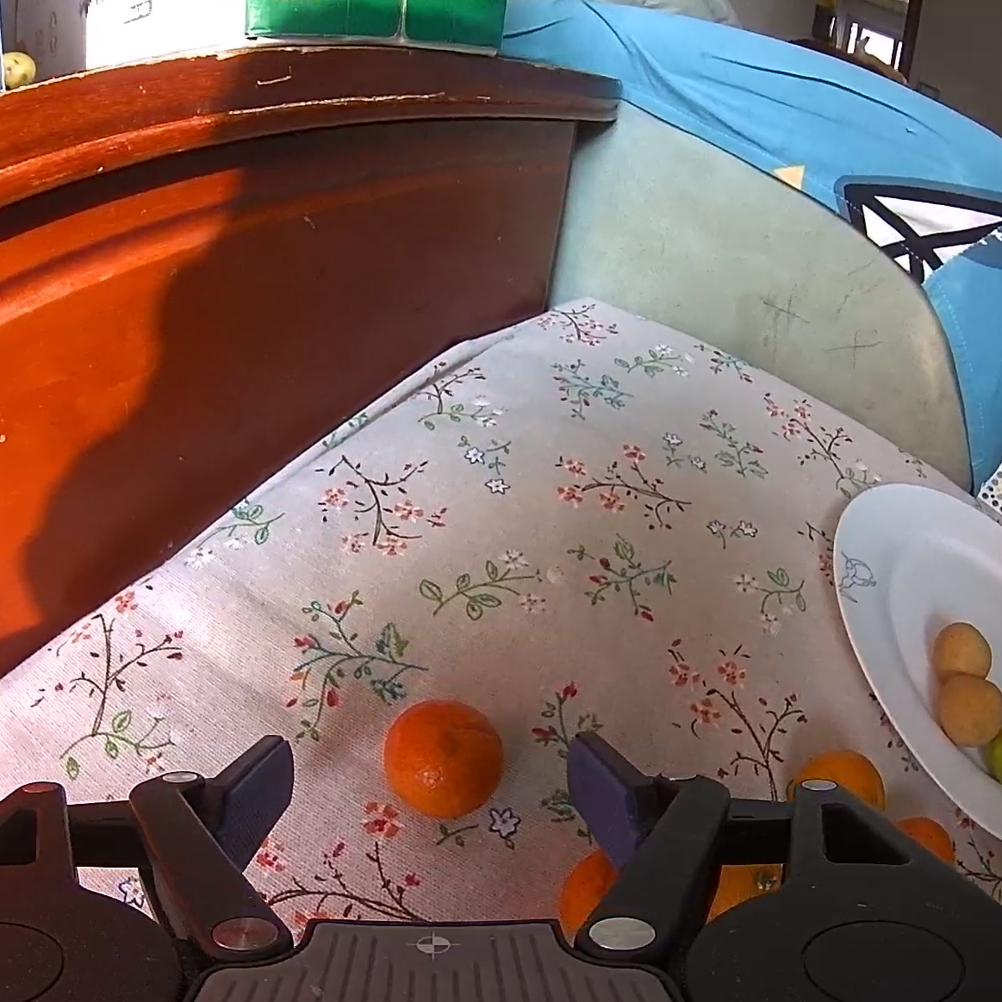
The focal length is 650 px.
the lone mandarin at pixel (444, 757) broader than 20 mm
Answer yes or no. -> Yes
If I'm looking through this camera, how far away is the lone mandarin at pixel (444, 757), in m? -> 0.16 m
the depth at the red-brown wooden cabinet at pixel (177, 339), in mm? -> 190 mm
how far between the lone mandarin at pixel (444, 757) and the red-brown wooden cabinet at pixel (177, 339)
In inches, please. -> 6 in
